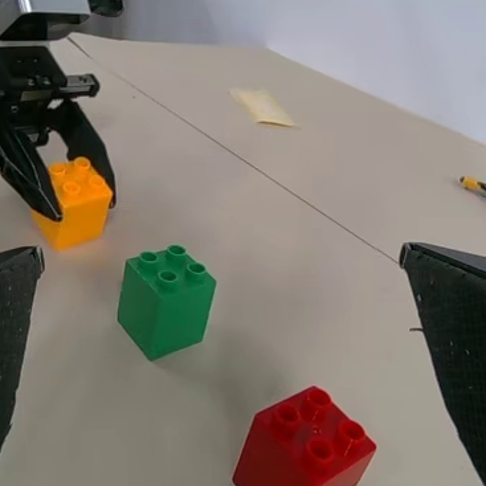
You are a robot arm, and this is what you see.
Would you mind estimating how wide the green cube at (167,288) is (millimetres)? Answer: About 43 mm
Which lies at the greater depth: the red cube at (305,457) or the green cube at (167,288)? Answer: The green cube
Kindly provide the distance between the red cube at (305,457) and the green cube at (167,288). Use millimetres. Answer: About 90 mm
